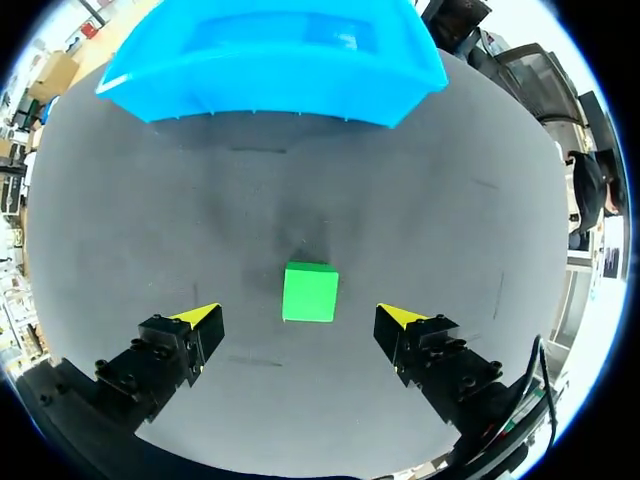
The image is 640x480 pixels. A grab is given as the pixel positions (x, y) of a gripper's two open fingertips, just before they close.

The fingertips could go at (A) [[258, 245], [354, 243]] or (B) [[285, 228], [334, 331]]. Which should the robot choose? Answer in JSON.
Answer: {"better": "B", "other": "slips"}

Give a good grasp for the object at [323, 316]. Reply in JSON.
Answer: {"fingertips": [[268, 284], [347, 286]]}

